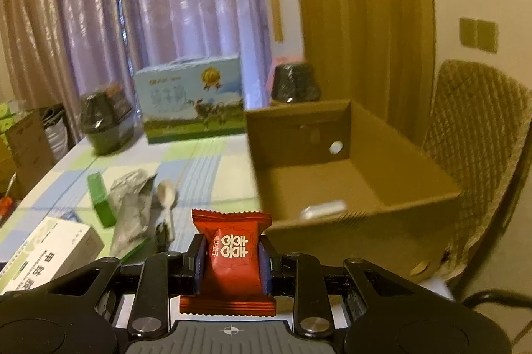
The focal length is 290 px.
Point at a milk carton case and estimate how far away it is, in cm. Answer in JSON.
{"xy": [191, 99], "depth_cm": 70.8}
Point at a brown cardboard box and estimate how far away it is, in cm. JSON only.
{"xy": [415, 220], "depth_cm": 23.0}
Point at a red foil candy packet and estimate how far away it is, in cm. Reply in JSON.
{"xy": [232, 290], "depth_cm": 11.5}
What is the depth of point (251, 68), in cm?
158.0
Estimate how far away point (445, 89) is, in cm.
68.9
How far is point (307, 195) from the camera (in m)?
0.490
